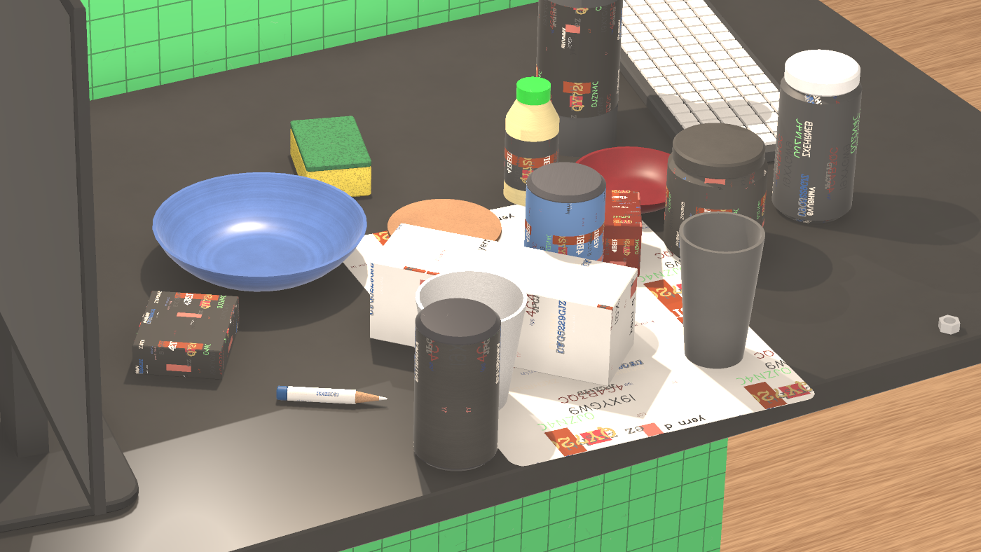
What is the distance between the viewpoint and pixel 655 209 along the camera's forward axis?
2950 millimetres

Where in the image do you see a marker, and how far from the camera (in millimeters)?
[324, 395], 2684 millimeters

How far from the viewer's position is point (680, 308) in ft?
9.29

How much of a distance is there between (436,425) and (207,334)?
243 mm

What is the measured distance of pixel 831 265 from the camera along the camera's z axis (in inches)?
114.29

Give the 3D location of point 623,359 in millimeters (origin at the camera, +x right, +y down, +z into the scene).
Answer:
(109, 69, 2754)

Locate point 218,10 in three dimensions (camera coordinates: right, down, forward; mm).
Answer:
(-256, -250, 3163)

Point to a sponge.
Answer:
(332, 153)

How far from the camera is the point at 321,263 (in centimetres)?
287.0

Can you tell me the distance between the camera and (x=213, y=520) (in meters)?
2.54

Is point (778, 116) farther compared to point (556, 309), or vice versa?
point (778, 116)

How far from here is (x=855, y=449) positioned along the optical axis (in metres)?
4.25

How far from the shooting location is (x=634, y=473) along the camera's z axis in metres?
3.71

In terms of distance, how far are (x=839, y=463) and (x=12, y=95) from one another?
6.804 ft

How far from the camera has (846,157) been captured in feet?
9.64

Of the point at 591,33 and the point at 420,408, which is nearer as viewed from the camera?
the point at 420,408

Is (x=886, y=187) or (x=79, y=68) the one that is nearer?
(x=79, y=68)

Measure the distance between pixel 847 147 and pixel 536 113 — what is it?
10.77 inches

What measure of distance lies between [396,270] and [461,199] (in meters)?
0.27
